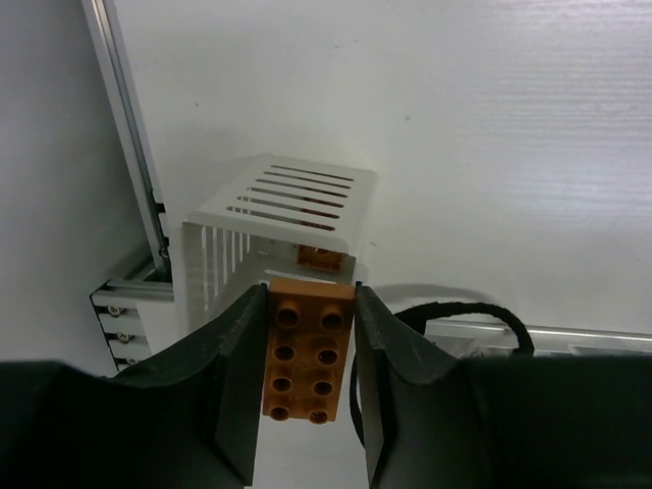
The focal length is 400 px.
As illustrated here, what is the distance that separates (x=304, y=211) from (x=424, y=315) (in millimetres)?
126

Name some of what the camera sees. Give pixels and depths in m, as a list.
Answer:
- white basket (286, 199): 0.191 m

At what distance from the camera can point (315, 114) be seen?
0.237 metres

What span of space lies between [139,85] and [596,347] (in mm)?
348

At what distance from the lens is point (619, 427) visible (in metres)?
0.030

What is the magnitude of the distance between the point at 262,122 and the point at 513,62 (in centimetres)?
14.4

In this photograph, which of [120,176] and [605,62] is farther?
[120,176]

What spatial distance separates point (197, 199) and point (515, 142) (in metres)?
0.206

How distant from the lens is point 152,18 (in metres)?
0.227

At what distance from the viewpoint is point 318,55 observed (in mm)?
221

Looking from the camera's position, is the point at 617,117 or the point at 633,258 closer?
the point at 617,117

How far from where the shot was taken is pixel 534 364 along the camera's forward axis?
0.033 m

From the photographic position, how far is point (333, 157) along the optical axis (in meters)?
0.247

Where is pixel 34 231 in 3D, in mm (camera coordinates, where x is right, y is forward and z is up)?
(-224, 299, 10)

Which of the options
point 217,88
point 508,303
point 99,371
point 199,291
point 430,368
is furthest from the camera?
point 99,371

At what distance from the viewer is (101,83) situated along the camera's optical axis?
344 millimetres

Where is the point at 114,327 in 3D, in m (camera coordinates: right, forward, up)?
(-0.194, 0.358, -0.075)

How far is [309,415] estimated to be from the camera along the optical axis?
150 mm
